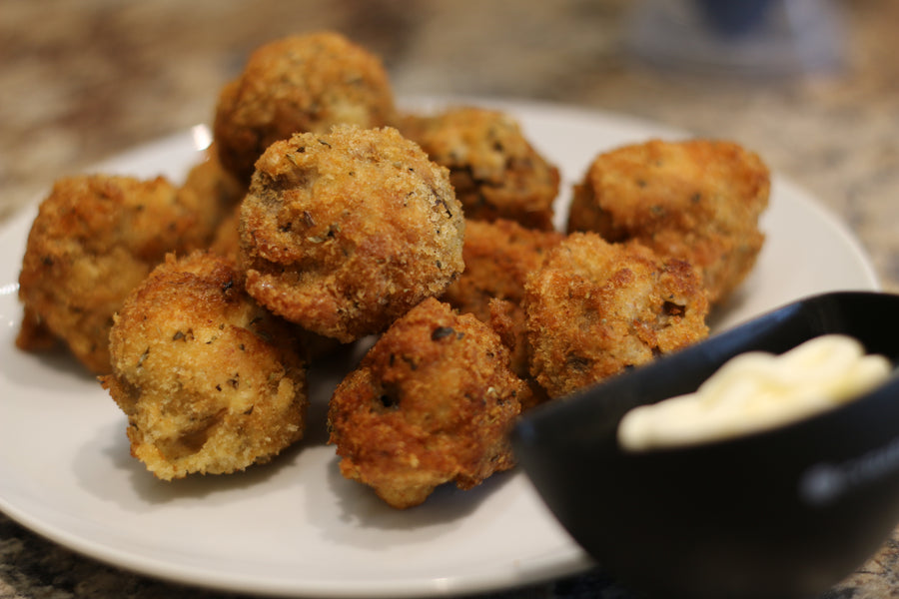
Which has the larger depth value, the breaded mushroom at (205, 371) or the white dipping sauce?

breaded mushroom

does the spot at pixel (889, 442) sit further than 15 centimeters away from the lens

yes

Okay, the spot at pixel (517, 509) versus the spot at pixel (720, 312): which one's closer to the camera?

spot at pixel (517, 509)

How far off is the breaded mushroom at (205, 371) from the white dipping sauce at (758, 394)? [centimetres] Digits only.

10.8

Please estimate how far the spot at pixel (889, 442) lies from the spot at pixel (517, 509). [centimetres] Digits only.

7.3

How far is the spot at pixel (895, 456) from the spot at pixel (720, 312)? [centimetres] Digits only.

10.9

Camera-to-spot at pixel (895, 456) range? [centimetres] Digits only.

20.2

